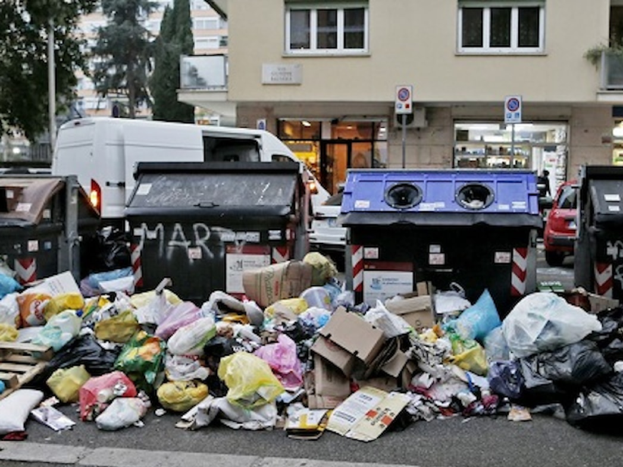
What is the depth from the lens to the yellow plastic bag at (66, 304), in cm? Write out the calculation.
Edges: (42, 311), (84, 298)
Real size across the line of sight ~ 34.7 cm
Size in the image = sqrt((84 - 42)**2 + (311 - 298)**2) = 44 px
Focal length ~ 740 px
Depth = focal length * real size / size in the image = 740 * 34.7 / 44 = 583.6 cm
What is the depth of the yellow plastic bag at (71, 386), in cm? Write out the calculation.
Edges: (55, 396), (84, 366)
Real size across the line of sight ~ 27.9 cm
Size in the image = sqrt((84 - 55)**2 + (396 - 366)**2) = 42 px
Depth = focal length * real size / size in the image = 740 * 27.9 / 42 = 491.6 cm
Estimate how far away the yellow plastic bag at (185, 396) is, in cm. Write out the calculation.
Edges: (156, 394), (208, 394)
Real size across the line of sight ~ 34.0 cm
Size in the image = 208 - 156 = 52 px
Depth = focal length * real size / size in the image = 740 * 34.0 / 52 = 483.8 cm
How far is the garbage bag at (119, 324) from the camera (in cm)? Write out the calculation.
Edges: (95, 336), (137, 321)
Real size across the line of sight ~ 33.2 cm
Size in the image = sqrt((137 - 95)**2 + (336 - 321)**2) = 45 px
Depth = focal length * real size / size in the image = 740 * 33.2 / 45 = 546.0 cm
